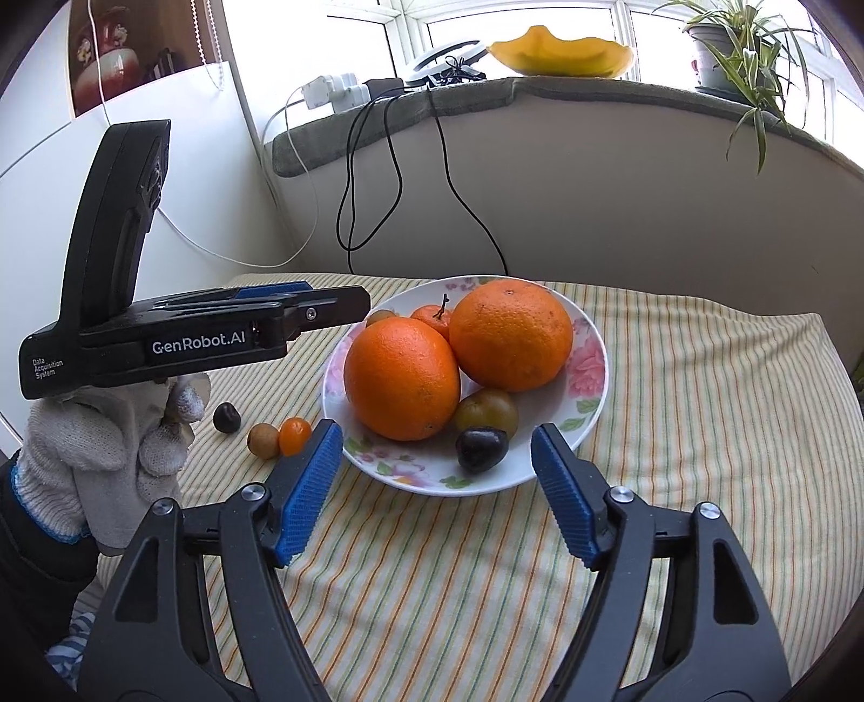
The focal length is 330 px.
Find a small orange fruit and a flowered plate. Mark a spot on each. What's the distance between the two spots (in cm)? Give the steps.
Small orange fruit: at (400, 366), depth ≈ 16.1 cm
Flowered plate: at (571, 400), depth ≈ 17.2 cm
Offset in the image plane ≈ 9.5 cm
Depth offset = 17.2 - 16.1 = 1.1 cm
Distance = sqrt(offset in the image plane^2 + depth offset^2) = sqrt(9.5^2 + 1.1^2) = 9.6 cm
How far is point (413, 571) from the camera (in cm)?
13.6
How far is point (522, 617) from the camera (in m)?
0.108
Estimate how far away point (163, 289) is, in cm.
37.7
